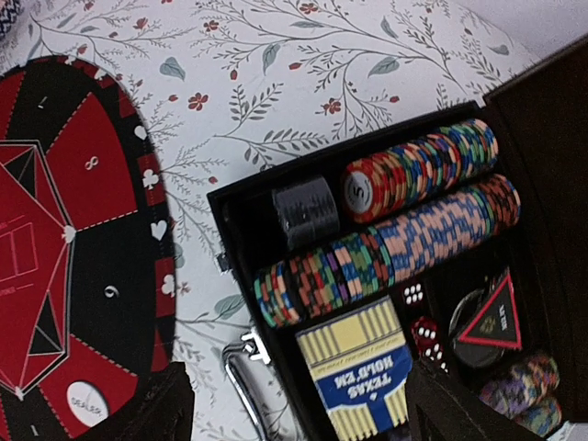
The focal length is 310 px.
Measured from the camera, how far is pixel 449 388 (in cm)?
6.9

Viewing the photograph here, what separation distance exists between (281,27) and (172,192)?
16.9 cm

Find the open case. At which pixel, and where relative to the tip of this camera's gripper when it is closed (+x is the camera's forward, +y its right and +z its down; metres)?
(240, 207), offset (0.106, -0.037, -0.060)

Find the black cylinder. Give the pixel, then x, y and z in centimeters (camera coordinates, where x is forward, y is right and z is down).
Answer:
[307,211], at (18.0, 0.7, -0.4)

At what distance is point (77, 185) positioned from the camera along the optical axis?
0.227m

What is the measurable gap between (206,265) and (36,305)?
185mm

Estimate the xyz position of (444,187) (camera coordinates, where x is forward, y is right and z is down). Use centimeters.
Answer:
(18.9, 9.7, -2.0)

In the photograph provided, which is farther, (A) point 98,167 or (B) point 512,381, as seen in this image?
(A) point 98,167

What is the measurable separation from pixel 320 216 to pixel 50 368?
11.28 inches

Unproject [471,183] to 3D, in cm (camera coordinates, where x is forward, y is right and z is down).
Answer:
(19.0, 12.0, -2.4)

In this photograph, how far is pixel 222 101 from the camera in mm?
232

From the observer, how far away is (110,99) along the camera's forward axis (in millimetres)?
234

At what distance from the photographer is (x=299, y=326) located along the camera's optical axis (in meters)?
0.189

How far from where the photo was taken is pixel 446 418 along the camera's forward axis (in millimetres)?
67

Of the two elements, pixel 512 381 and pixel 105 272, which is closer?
pixel 512 381

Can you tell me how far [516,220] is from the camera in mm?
178

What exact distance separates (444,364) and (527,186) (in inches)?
5.45

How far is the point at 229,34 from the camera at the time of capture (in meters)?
0.239
